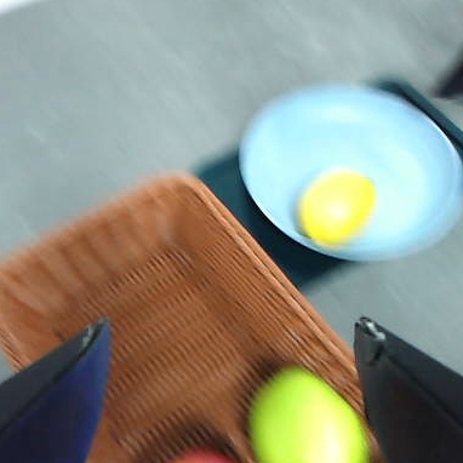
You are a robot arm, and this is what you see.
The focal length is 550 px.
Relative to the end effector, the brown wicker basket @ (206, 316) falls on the left.
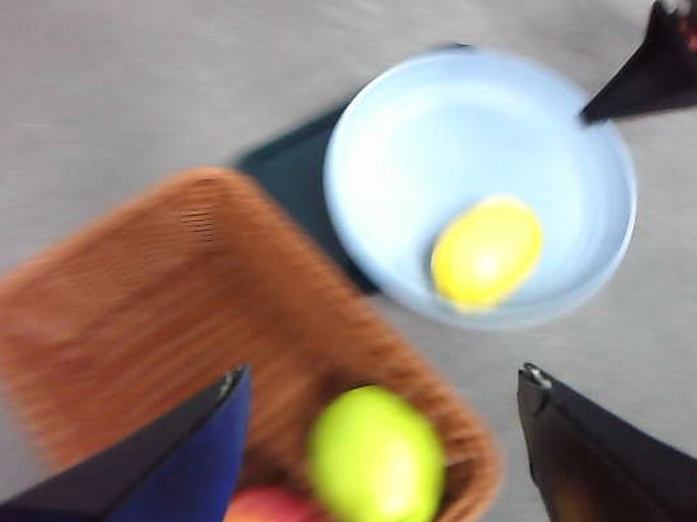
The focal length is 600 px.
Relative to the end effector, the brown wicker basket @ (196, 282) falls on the left.
